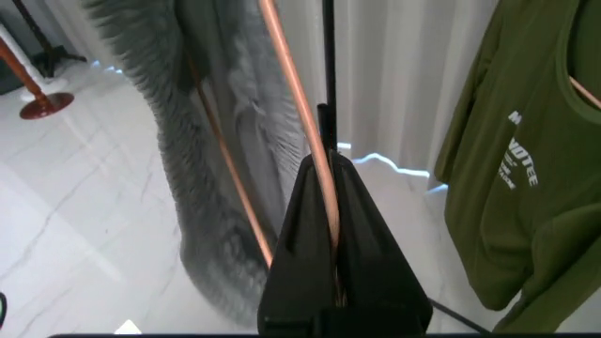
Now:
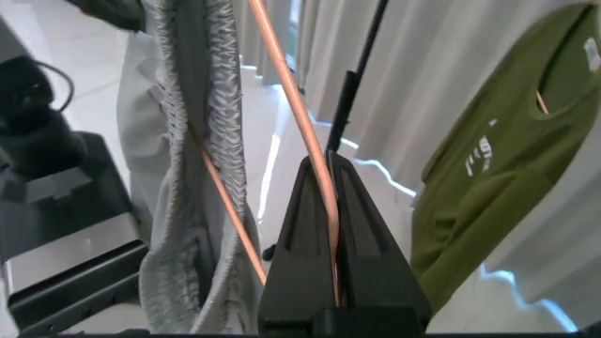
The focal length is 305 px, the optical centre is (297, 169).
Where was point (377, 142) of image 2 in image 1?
[368, 134]
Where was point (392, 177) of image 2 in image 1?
[398, 165]
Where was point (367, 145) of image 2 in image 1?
[359, 142]
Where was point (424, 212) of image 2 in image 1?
[464, 226]
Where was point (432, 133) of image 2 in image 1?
[421, 108]
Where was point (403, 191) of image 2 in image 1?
[414, 174]
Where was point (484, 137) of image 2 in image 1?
[513, 140]
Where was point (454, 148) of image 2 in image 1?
[470, 148]
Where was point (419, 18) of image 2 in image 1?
out of view
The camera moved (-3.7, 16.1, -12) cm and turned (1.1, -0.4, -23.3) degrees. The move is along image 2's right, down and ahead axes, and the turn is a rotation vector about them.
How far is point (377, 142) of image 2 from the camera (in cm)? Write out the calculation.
Same point in image 1: (368, 134)
Lens distortion: small
With the camera's turn undone = (368, 134) rotated by (-1.1, 0.4, 23.3) degrees = (377, 171)
Shift in y = 171 − 142 = 29 px
Pixels from centre = 171 − 169 = 2 px
Depth = (focal length × move down − pixels from centre × move ahead) ÷ shift = (305 × 16.1 − 2 × (-12)) ÷ 29 = (4910.5 − (-24)) ÷ 29 = 4934.5 ÷ 29 = 170.2 cm
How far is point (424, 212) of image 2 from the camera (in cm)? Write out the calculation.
Same point in image 1: (464, 226)
Lens distortion: small
With the camera's turn undone = (464, 226) rotated by (-1.1, 0.4, 23.3) degrees = (430, 295)
Shift in y = 295 − 212 = 83 px
Pixels from centre = 295 − 169 = 126 px
Depth = (focal length × move down − pixels from centre × move ahead) ÷ shift = (305 × 16.1 − 126 × (-12)) ÷ 83 = (4910.5 − (-1512)) ÷ 83 = 6422.5 ÷ 83 = 77.4 cm
